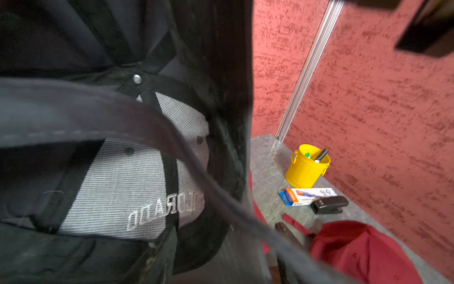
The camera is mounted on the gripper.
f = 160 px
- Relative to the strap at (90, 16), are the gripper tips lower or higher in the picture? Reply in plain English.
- The gripper tips are lower in the picture.
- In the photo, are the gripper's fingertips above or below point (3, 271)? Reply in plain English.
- The gripper's fingertips appear above point (3, 271) in the photo.
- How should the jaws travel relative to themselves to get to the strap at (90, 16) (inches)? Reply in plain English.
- Move 3.8 inches to the left, 4.4 inches up and 3.0 inches forward.
